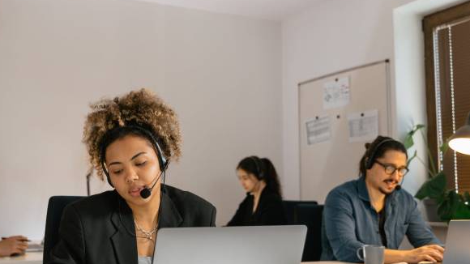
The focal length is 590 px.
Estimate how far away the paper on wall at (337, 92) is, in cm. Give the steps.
Opposite edges: (336, 77), (336, 108)
Actual size ≈ 25.1 cm
Size in pixels = 108 - 77 = 31 px
Depth = focal length × actual size / size in pixels = 590 × 25.1 / 31 = 477.7 cm
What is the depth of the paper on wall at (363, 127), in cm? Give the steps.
Opposite edges: (365, 110), (365, 141)
Actual size ≈ 23.2 cm
Size in pixels = 141 - 110 = 31 px
Depth = focal length × actual size / size in pixels = 590 × 23.2 / 31 = 441.5 cm
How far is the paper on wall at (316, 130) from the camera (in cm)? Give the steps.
Opposite edges: (318, 116), (318, 143)
Actual size ≈ 22.8 cm
Size in pixels = 143 - 116 = 27 px
Depth = focal length × actual size / size in pixels = 590 × 22.8 / 27 = 498.2 cm
